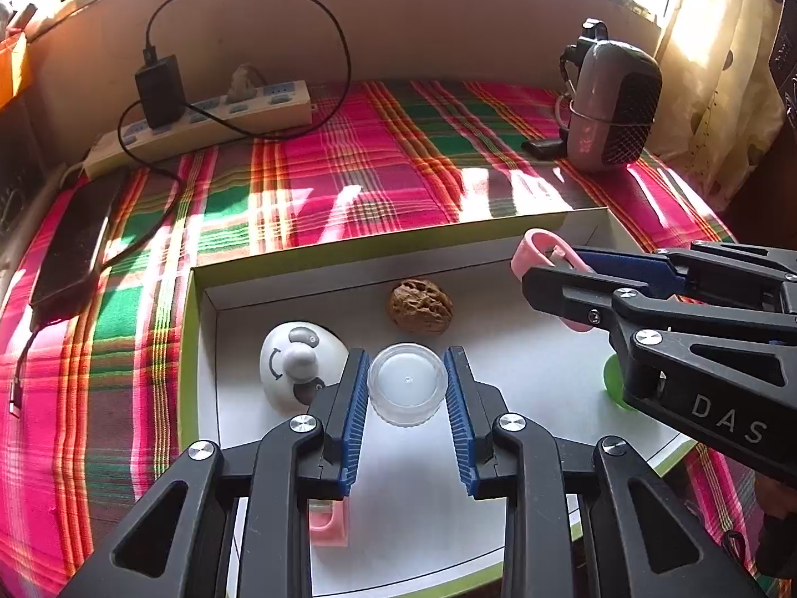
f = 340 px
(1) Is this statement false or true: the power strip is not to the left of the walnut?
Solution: false
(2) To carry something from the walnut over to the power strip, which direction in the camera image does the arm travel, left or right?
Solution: left
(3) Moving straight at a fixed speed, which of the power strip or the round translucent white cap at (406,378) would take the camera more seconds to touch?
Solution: the power strip
